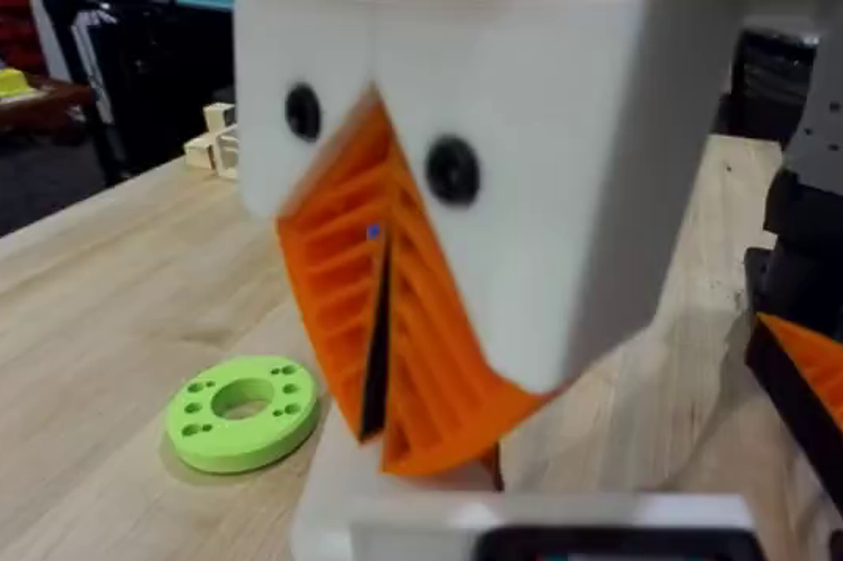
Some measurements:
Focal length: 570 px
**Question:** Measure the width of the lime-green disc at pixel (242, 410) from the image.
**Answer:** 0.089 m

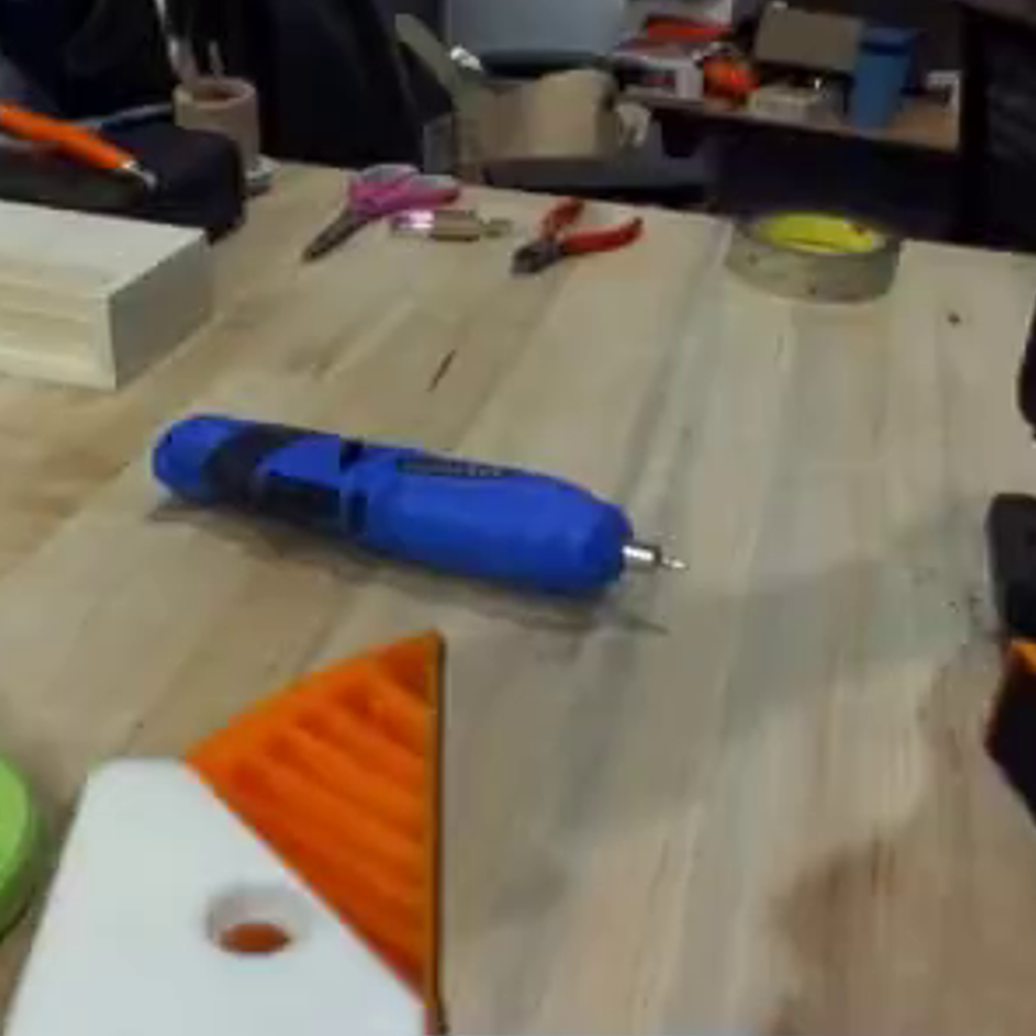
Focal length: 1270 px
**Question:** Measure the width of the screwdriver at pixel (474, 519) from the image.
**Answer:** 0.044 m

